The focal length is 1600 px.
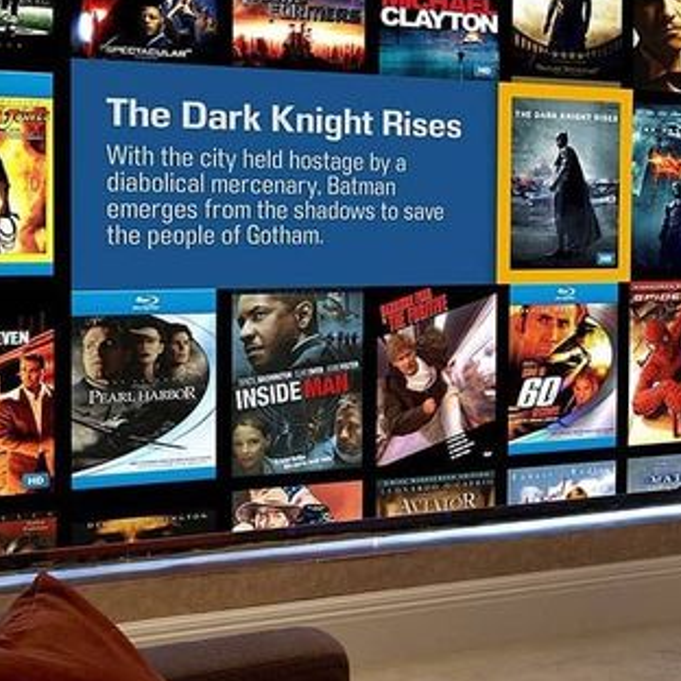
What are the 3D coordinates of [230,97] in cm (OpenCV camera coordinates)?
(-30, -67, 448)

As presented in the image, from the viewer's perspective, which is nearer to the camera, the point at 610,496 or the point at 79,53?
the point at 79,53

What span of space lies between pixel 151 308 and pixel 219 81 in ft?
2.14

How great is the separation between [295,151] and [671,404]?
1.56 meters

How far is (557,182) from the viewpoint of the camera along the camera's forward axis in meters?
4.96

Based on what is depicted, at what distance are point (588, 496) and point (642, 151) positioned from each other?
1123mm

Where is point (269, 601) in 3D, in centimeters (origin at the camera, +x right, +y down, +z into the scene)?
(-19, 73, 456)

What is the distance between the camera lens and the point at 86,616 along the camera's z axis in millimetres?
2219

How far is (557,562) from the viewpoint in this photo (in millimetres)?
4983

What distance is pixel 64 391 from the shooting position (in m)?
4.37

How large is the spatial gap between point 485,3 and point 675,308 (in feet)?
3.90

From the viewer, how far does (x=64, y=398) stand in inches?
172

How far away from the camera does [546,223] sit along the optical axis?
4.96 meters

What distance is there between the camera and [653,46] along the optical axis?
5061 mm

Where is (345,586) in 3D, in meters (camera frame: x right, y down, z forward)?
(0.02, 0.70, 4.66)

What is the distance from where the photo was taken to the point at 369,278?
15.4 feet

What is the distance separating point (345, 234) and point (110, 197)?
0.70 metres

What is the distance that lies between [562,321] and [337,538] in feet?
3.23

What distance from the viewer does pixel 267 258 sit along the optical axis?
4.57 metres
